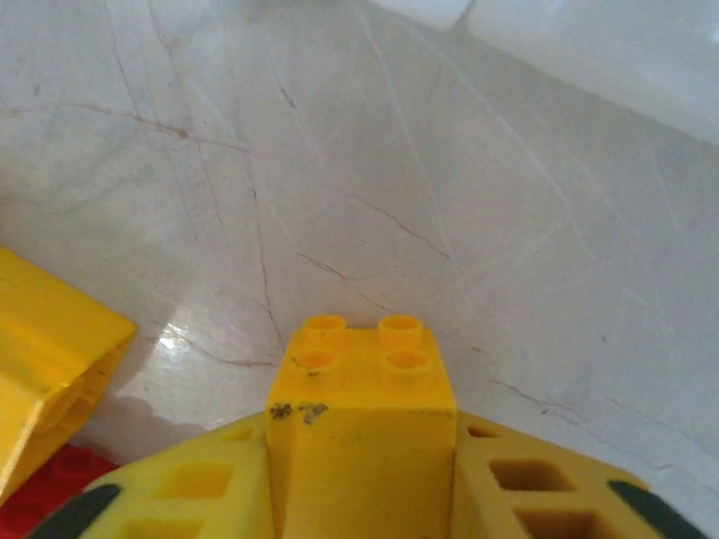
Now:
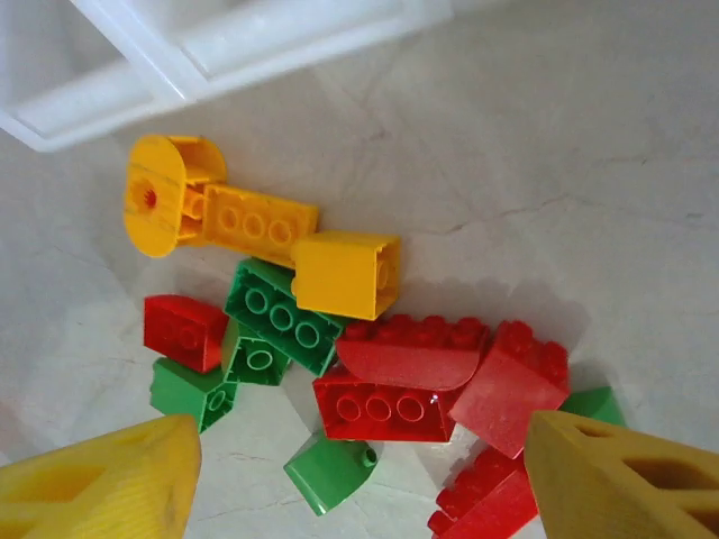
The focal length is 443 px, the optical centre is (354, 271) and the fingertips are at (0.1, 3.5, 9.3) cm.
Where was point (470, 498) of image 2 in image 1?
out of view
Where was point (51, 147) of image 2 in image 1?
out of view
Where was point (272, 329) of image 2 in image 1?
out of view
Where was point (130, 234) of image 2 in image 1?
out of view
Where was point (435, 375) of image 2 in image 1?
out of view
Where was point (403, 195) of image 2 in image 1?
[175, 262]
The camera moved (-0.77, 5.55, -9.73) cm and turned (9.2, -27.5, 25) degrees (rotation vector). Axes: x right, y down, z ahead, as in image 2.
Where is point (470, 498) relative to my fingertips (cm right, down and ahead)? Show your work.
Match in image 1: out of view, so can't triangulate
Estimated depth ≈ 19.5 cm
Right of the camera = (x - centre x) · depth / focal length = (470 - 354) · 19.5 / 443 = 5.1 cm
Down from the camera = (y - centre y) · depth / focal length = (498 - 271) · 19.5 / 443 = 10.0 cm
From the fingertips = (right, down, depth) - fingertips = (5.1, 10.0, 19.5) - (0.1, 3.5, 9.3) = (5.0, 6.5, 10.2) cm
Between the fingers? no
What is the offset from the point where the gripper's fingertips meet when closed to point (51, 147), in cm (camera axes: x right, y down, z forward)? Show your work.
Match in image 1: out of view, so can't triangulate
Estimated depth ≈ 24.8 cm
Right of the camera ≈ -17.2 cm
Down from the camera ≈ -7.0 cm
From the fingertips = (right, down, depth) - fingertips = (-17.2, -7.0, 24.8) - (0.1, 3.5, 9.3) = (-17.3, -10.5, 15.5) cm
Between the fingers? no
